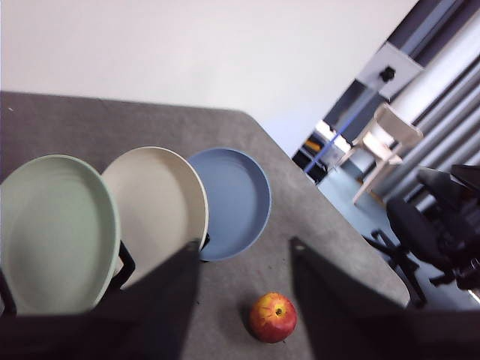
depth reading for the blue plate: 59.1 centimeters
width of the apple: 7.4 centimeters
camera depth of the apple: 52.0 centimeters
